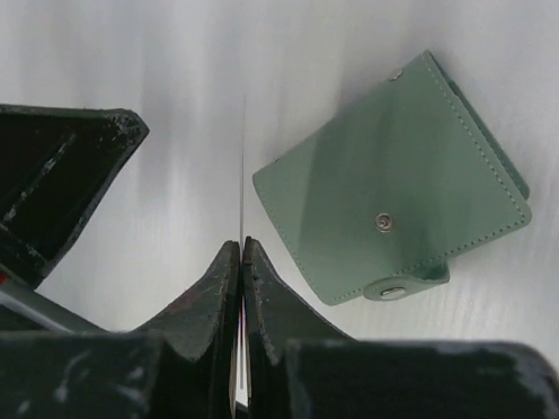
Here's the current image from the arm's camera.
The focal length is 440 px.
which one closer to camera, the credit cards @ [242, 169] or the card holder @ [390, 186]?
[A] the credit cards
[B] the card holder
B
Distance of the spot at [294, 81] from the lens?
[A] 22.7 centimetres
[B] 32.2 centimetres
A
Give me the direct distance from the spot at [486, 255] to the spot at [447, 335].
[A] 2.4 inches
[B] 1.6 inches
B
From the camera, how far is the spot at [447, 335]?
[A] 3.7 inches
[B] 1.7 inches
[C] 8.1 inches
C
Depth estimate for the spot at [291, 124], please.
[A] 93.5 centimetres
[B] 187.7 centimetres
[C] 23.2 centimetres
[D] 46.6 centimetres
C
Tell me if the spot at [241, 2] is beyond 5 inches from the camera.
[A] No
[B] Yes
B
